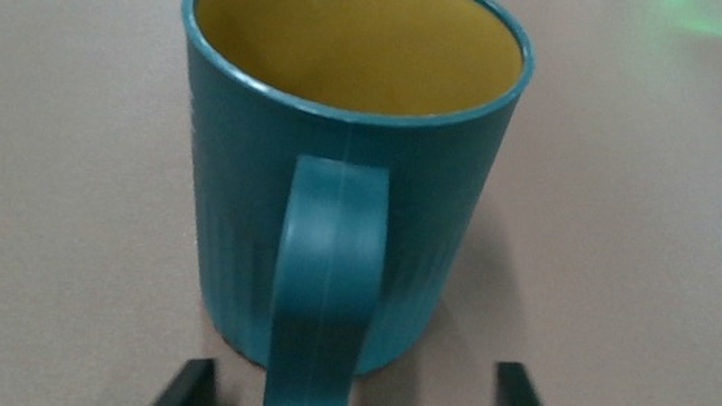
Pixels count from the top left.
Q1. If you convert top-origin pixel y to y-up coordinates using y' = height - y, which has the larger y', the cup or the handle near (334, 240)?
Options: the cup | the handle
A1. the cup

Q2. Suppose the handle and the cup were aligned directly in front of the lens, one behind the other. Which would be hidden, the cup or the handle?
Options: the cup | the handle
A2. the cup

